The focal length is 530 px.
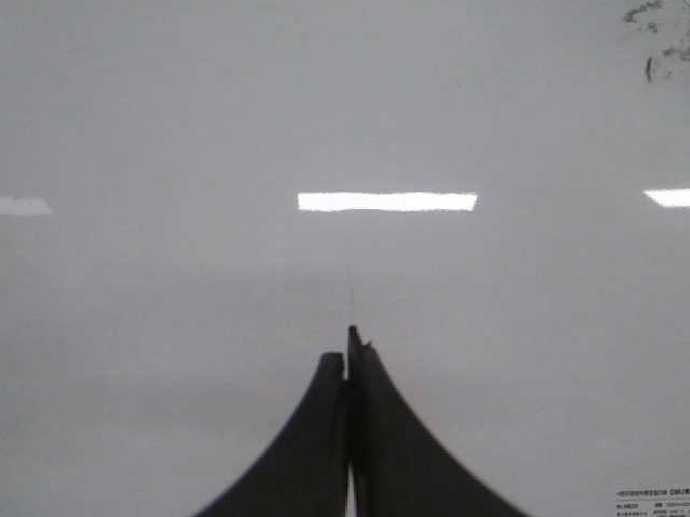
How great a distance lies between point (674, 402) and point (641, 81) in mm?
187

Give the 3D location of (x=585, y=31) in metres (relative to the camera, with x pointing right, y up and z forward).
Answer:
(0.141, 0.133, 0.313)

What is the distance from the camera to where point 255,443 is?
1.067 ft

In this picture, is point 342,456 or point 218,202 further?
point 218,202

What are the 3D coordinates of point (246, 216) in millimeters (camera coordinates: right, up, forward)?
(-58, 25, 313)

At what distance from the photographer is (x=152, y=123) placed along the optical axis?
0.312 metres

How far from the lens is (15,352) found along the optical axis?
0.324 metres

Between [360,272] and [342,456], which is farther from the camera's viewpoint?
[360,272]

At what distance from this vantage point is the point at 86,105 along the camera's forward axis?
1.026ft

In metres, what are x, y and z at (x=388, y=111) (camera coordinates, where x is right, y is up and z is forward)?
(0.026, 0.086, 0.310)

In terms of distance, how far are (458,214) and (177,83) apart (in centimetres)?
18.1

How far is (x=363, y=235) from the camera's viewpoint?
31.2 centimetres

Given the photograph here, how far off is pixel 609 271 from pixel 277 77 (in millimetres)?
223

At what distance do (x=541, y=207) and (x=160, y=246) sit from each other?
225mm

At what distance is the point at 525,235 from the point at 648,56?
0.419 ft

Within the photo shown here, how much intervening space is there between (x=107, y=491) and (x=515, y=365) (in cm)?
25.6

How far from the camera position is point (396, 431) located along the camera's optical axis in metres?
0.081

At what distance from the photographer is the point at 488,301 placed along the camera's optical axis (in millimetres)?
312

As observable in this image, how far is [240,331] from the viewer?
316 mm

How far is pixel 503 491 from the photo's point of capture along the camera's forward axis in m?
0.317

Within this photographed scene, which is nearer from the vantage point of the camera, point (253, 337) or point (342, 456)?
point (342, 456)
